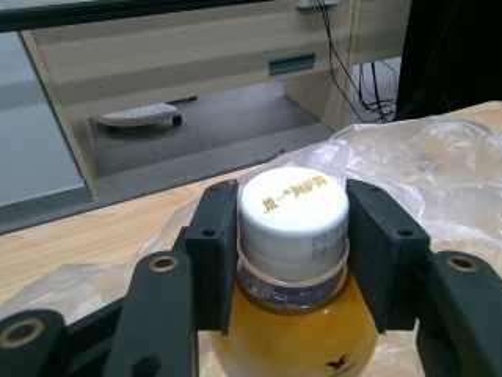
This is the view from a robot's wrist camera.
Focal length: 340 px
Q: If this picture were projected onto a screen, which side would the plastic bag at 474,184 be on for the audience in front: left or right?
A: right
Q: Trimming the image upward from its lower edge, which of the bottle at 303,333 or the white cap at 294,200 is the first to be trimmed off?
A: the bottle
